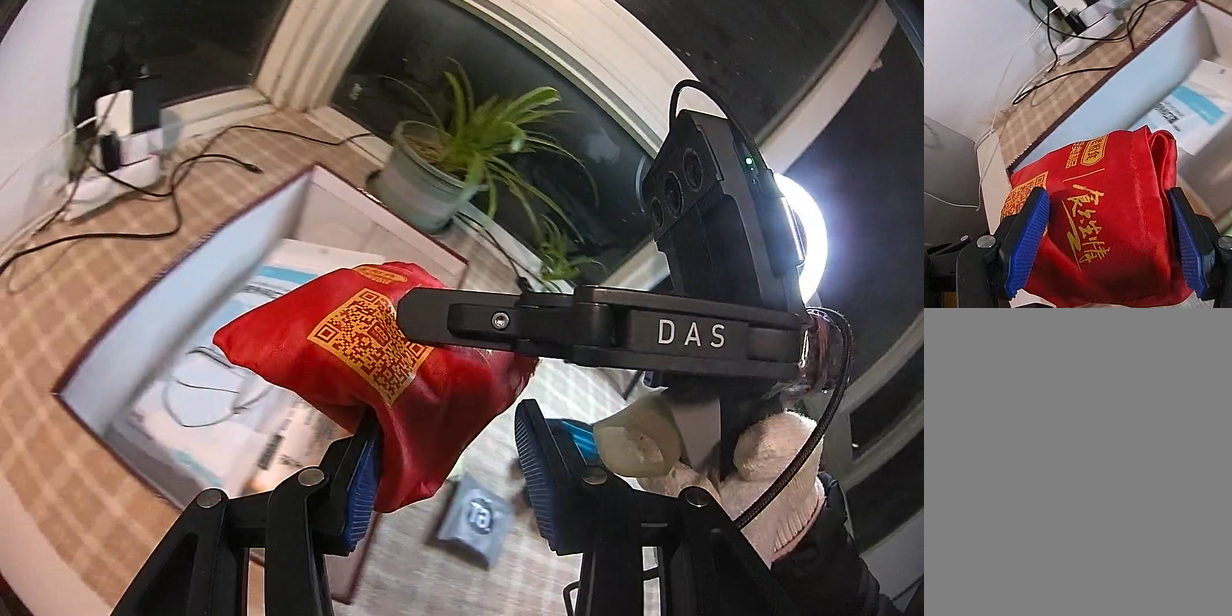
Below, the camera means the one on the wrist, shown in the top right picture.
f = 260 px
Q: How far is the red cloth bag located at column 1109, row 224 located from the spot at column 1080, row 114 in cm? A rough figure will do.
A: Looks like 19 cm.
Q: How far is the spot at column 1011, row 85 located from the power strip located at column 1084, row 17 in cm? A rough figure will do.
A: Looks like 20 cm.
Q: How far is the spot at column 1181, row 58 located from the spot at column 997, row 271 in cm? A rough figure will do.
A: Looks like 30 cm.
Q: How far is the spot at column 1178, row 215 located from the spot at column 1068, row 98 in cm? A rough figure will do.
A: Looks like 37 cm.
